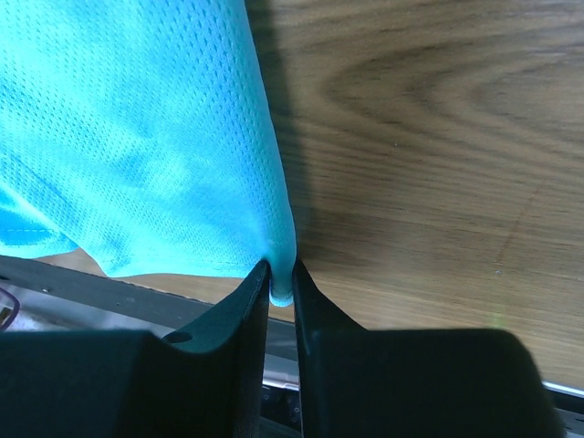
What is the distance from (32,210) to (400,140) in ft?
0.451

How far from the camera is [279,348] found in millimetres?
310

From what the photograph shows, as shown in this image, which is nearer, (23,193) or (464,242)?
(464,242)

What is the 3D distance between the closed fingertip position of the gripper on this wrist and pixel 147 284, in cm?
14.5

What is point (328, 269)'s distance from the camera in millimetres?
145

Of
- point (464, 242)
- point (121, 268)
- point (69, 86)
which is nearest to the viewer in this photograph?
point (69, 86)

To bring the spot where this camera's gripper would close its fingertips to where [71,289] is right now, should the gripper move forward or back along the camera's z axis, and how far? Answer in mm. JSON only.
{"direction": "forward", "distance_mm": 210}

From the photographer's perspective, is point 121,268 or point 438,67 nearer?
point 438,67

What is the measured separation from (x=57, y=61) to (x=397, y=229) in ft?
0.310

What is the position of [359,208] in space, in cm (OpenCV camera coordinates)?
(1.8, -0.4, 10.3)

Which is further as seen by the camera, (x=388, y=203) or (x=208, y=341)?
(x=388, y=203)

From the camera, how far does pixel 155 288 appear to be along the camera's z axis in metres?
0.260

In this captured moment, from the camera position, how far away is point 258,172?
9.2cm

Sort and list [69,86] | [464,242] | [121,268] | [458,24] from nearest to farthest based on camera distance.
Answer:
[458,24] < [69,86] < [464,242] < [121,268]

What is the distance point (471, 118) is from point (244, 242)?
8.7cm

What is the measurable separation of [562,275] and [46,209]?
0.175 m

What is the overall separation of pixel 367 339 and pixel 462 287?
0.110m

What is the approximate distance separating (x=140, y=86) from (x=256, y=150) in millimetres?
28

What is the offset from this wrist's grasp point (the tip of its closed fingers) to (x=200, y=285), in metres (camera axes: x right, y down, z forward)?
(-0.051, 0.019, 0.068)

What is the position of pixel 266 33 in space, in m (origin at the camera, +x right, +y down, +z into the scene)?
(-0.005, -0.033, 0.063)

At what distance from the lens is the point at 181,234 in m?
0.137

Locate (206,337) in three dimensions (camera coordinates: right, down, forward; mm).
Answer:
(-18, 24, 74)

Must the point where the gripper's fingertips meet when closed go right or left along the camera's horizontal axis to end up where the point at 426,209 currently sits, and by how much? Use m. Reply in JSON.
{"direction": "right", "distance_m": 0.041}

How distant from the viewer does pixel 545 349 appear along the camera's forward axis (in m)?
0.158

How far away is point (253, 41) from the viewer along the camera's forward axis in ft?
0.213

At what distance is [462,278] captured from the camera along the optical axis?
0.400 feet

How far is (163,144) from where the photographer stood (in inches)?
3.63
